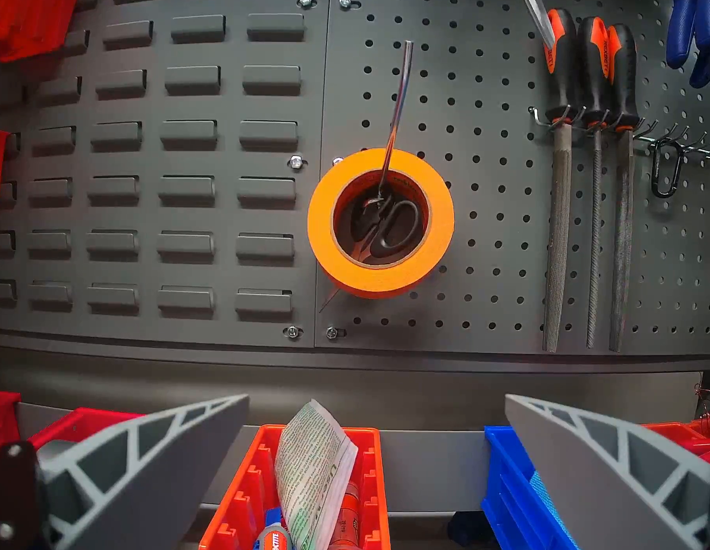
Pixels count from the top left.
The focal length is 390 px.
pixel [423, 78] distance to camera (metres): 0.337
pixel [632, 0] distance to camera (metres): 0.331
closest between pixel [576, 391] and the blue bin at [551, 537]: blue bin at [551, 537]
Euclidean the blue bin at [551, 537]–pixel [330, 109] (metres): 0.365
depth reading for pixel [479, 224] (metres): 0.343
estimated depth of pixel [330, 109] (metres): 0.338
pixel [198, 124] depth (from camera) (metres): 0.338
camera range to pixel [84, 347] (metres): 0.355
